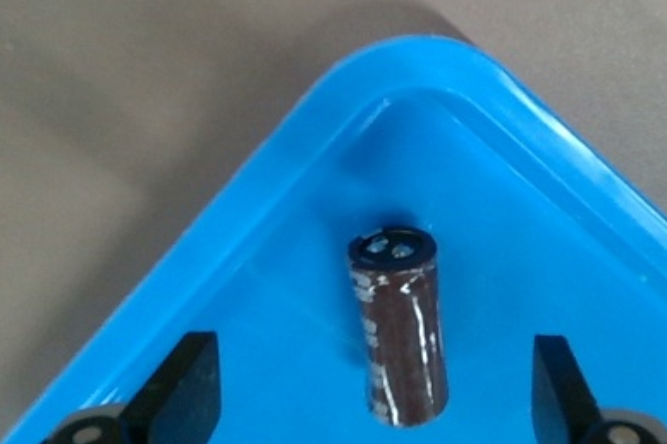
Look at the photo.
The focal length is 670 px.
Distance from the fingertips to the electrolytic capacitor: 4.3cm.
